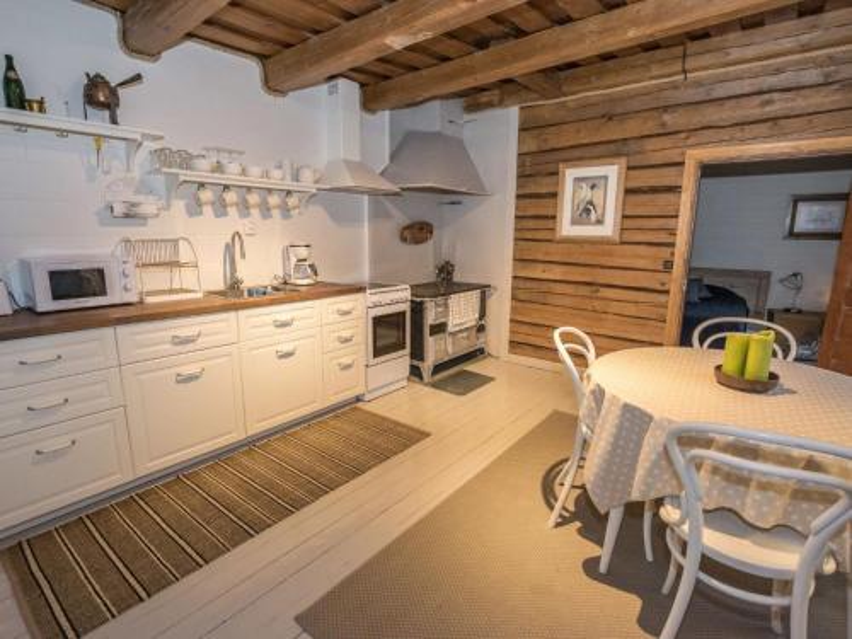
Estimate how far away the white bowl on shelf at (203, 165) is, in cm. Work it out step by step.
Edges: (189, 163), (216, 165)
True size ≈ 16.2 cm
Apparent size = √((216 - 189)² + (165 - 163)²) = 27 px
Focal length ≈ 440 px
Depth = focal length × true size / apparent size = 440 × 16.2 / 27 = 264.0 cm
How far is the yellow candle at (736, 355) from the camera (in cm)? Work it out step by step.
Edges: (738, 332), (731, 376)
True size ≈ 17.2 cm
Apparent size = √((738 - 731)² + (376 - 332)²) = 45 px
Depth = focal length × true size / apparent size = 440 × 17.2 / 45 = 168.2 cm
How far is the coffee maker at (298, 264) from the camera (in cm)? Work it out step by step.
Edges: (300, 243), (300, 285)
True size ≈ 31.3 cm
Apparent size = 285 - 243 = 42 px
Depth = focal length × true size / apparent size = 440 × 31.3 / 42 = 327.9 cm
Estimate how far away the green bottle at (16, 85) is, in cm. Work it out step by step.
Edges: (9, 54), (16, 109)
True size ≈ 26.3 cm
Apparent size = √((16 - 9)² + (109 - 54)²) = 55 px
Depth = focal length × true size / apparent size = 440 × 26.3 / 55 = 210.4 cm
